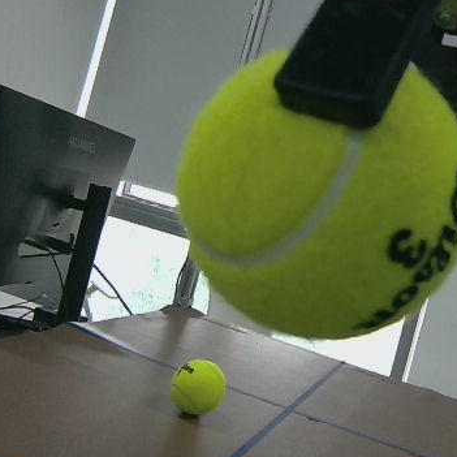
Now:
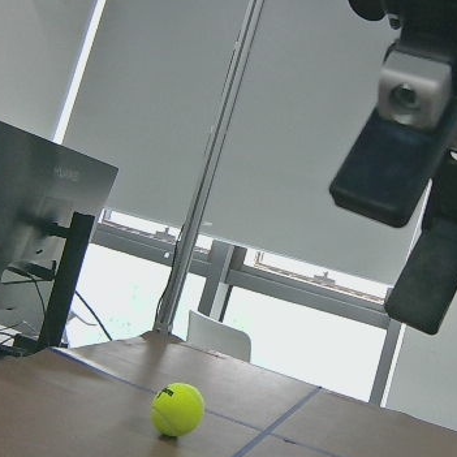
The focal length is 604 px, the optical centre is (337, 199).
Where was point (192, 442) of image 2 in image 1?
[213, 420]
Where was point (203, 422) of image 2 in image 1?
[225, 399]
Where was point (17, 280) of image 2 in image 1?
[34, 253]
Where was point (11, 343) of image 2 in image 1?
[30, 316]
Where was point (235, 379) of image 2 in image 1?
[256, 354]
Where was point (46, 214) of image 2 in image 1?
[61, 185]
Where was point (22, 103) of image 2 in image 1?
[40, 75]
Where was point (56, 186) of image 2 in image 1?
[71, 157]
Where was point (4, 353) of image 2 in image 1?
[23, 327]
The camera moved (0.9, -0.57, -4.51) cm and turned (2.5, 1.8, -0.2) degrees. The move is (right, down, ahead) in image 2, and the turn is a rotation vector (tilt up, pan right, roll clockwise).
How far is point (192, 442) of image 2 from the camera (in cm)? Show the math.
Match in image 1: (213, 420)
Lens distortion: small
Without the rotation = (213, 420) rotated by (-2.5, -1.8, 0.2) degrees = (190, 452)
Shift in y = 452 - 442 = 10 px
Pixels from centre = 452 - 199 = 253 px
Depth = (focal length * move down - pixels from centre * move ahead) / shift = (604 * (-0.57) - 253 * (-4.51)) / 10 = (-344.28 - (-1141.03)) / 10 = 796.75 / 10 = 79.7 cm
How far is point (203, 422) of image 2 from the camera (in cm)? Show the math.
Match in image 1: (225, 399)
Lens distortion: small
Without the rotation = (225, 399) rotated by (-2.5, -1.8, 0.2) degrees = (203, 430)
Shift in y = 430 - 422 = 8 px, too small to triangulate
Depth by eye: about 88.5 cm
